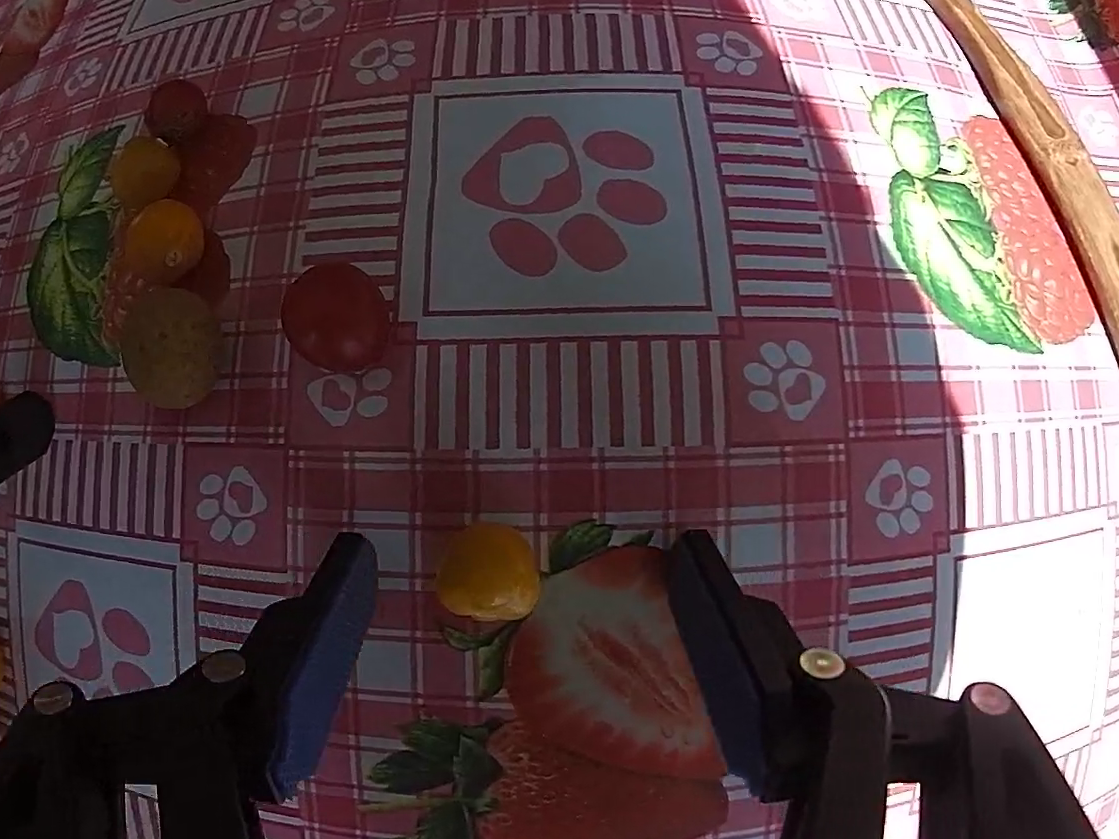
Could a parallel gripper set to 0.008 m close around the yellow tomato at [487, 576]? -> No.
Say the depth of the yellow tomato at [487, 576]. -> 10.8 cm.
